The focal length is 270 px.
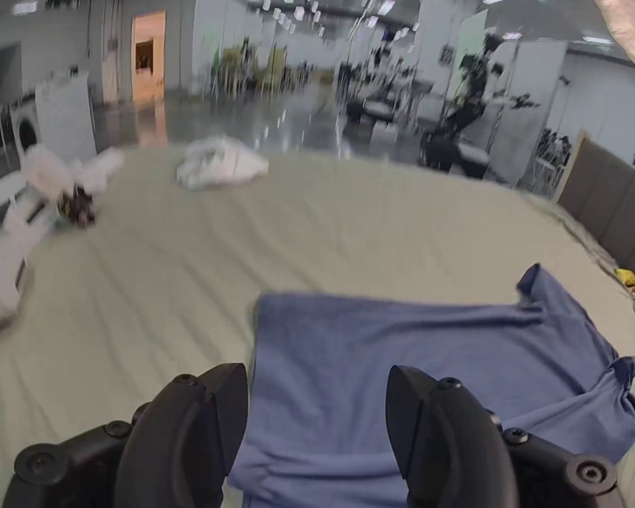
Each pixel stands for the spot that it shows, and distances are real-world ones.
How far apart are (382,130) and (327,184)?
2.887m

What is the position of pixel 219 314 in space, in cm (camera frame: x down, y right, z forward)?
(7.5, -12.2, 31.5)

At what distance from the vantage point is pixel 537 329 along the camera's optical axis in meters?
0.336

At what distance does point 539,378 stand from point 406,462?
354mm

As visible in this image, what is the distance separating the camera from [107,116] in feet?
12.699

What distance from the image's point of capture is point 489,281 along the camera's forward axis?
42.7cm

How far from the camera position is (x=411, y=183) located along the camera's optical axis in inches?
29.61

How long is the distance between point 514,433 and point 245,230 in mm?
456

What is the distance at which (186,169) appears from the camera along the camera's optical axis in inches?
23.63

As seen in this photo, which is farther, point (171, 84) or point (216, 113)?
point (171, 84)

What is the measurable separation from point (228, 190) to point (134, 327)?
0.383 meters

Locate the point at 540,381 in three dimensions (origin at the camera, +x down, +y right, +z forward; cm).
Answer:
(17.9, 31.2, 26.3)

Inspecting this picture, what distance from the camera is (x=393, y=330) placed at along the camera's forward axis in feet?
1.066

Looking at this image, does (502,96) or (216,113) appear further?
(216,113)

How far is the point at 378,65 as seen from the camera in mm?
3107

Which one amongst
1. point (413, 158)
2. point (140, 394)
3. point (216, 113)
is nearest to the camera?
point (140, 394)

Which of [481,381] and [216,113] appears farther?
[216,113]

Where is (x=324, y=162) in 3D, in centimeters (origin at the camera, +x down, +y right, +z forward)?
(-27.7, 2.0, 79.0)

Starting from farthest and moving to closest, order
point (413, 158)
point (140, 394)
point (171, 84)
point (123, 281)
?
point (171, 84) > point (413, 158) > point (123, 281) > point (140, 394)

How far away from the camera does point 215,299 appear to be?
0.333 metres

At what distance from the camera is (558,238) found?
24.87 inches

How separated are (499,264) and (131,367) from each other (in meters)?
0.635

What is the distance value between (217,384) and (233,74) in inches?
270.18
